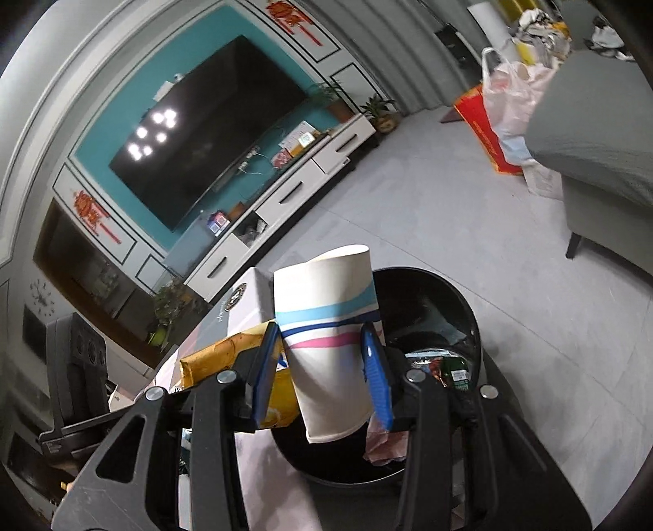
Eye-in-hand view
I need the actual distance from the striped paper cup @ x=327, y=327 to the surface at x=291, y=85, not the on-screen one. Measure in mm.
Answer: Roughly 2269 millimetres.
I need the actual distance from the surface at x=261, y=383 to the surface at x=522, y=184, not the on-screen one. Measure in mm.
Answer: Roughly 1016 millimetres.
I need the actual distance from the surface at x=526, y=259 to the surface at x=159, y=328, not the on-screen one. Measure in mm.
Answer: Roughly 3719 millimetres.
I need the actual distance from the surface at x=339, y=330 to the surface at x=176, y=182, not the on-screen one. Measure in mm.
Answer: Roughly 2178 millimetres.
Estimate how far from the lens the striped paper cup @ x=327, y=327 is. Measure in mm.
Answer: Maybe 106 millimetres.
